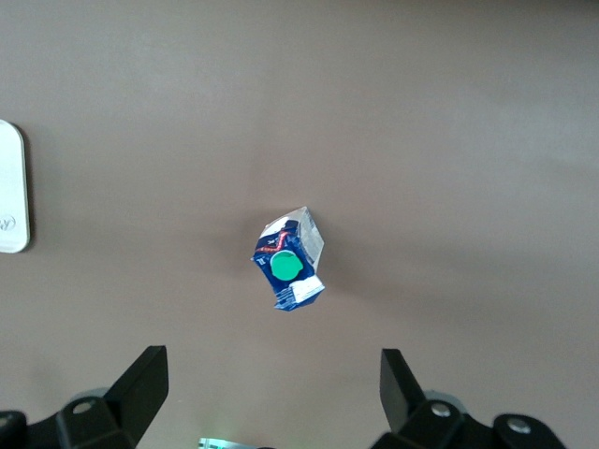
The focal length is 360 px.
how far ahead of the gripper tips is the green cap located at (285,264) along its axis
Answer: 23.3 centimetres
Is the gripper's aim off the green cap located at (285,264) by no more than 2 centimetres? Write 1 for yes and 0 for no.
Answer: 1
